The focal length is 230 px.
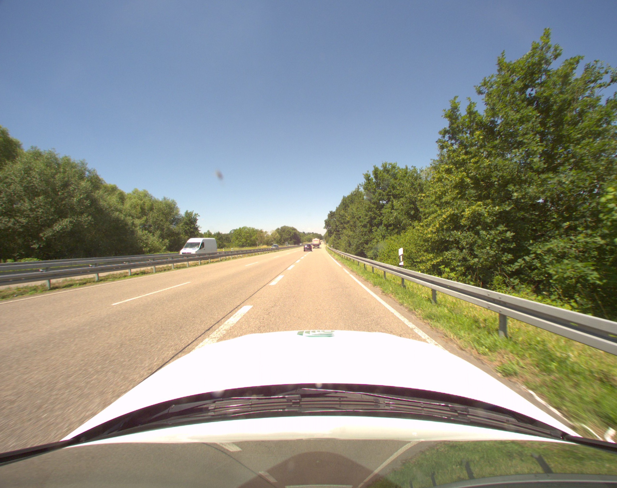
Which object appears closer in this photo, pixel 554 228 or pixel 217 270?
pixel 554 228

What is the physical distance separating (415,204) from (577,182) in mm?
9739

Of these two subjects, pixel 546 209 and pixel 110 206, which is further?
pixel 110 206

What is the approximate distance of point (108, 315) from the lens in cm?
537

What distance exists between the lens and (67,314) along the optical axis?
545cm

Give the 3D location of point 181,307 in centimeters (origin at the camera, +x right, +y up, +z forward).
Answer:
(-334, -162, 589)

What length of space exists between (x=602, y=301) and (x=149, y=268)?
22.0 m

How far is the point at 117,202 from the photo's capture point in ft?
128

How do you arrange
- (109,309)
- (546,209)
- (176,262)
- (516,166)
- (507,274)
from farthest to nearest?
1. (176,262)
2. (546,209)
3. (507,274)
4. (516,166)
5. (109,309)

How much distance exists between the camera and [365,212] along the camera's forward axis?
74.4 ft

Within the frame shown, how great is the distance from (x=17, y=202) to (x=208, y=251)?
62.4ft

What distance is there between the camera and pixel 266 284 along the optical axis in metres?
9.20

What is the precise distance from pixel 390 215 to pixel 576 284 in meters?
11.9

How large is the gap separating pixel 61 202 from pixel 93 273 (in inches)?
951

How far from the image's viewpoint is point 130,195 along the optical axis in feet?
165

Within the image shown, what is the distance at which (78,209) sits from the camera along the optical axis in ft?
80.9

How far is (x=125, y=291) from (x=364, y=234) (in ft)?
59.9

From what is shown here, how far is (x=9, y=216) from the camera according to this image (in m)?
23.5

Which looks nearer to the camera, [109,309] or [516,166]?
[109,309]

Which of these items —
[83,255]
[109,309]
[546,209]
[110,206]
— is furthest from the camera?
[110,206]

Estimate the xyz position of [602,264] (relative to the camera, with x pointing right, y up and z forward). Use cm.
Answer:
(546, -41, 436)

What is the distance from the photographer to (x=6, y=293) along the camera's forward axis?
8.27 m

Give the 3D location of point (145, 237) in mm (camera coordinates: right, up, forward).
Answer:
(-28429, 799, 39263)
